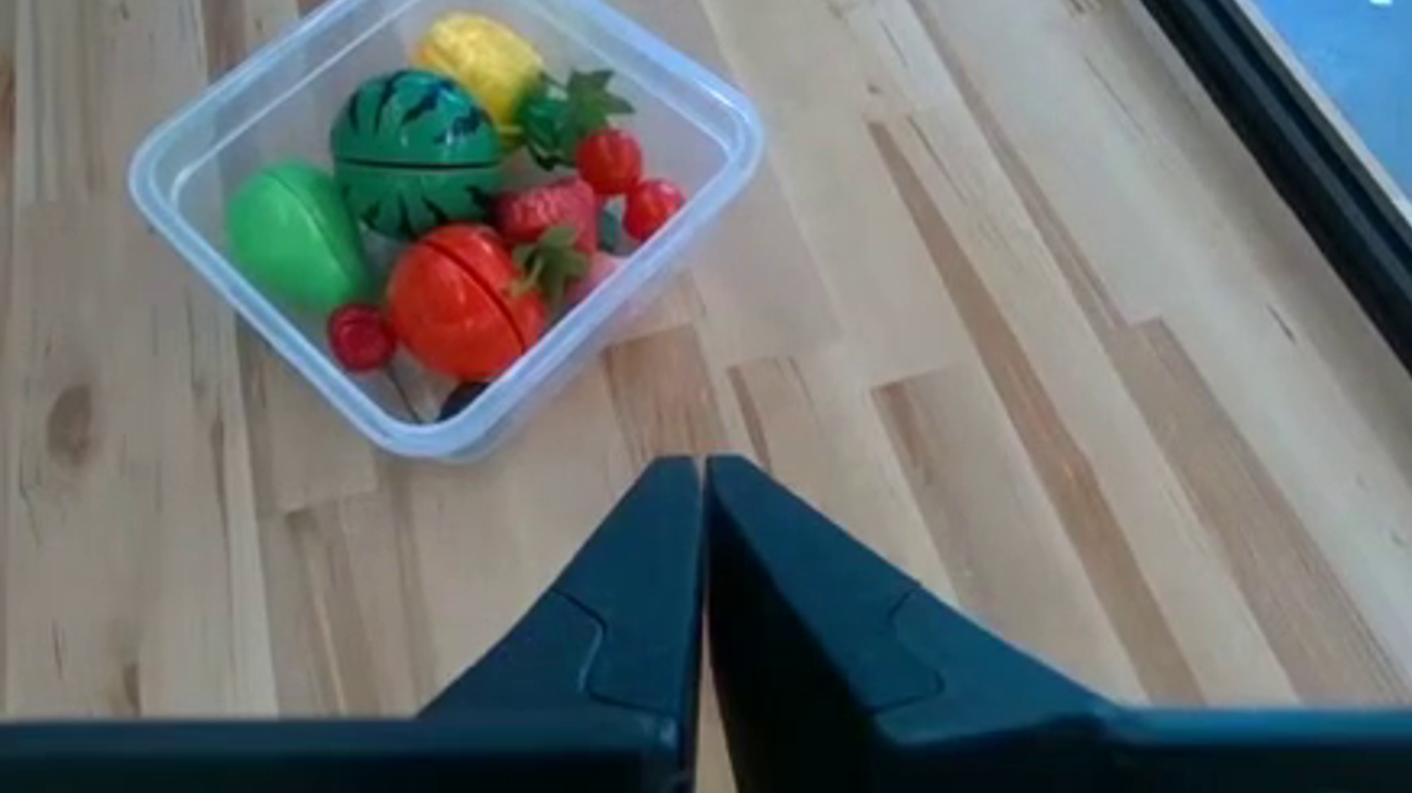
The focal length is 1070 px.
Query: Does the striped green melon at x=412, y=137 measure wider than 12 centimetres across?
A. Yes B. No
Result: B
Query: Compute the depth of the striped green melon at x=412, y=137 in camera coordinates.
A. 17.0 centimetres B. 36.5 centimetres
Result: B
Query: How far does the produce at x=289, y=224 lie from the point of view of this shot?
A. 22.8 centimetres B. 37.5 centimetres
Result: B
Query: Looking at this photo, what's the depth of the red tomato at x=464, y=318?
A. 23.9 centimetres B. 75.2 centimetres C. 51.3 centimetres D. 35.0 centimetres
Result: D
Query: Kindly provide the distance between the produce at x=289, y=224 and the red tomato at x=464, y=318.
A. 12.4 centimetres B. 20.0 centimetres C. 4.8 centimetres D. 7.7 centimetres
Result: D
